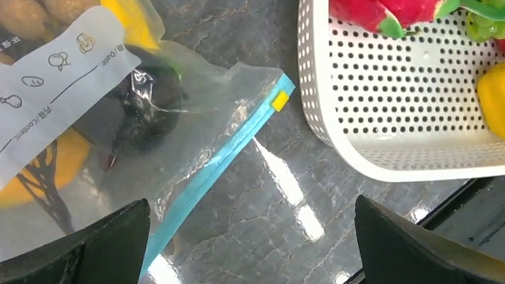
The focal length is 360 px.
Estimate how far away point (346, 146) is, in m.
0.26
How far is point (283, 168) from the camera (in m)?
0.34
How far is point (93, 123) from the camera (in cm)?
19.0
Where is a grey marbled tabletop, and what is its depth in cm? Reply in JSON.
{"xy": [232, 24], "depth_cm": 31.7}
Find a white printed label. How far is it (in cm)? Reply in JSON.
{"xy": [45, 88], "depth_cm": 17.7}
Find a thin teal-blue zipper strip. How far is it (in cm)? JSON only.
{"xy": [214, 170], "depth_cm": 25.1}
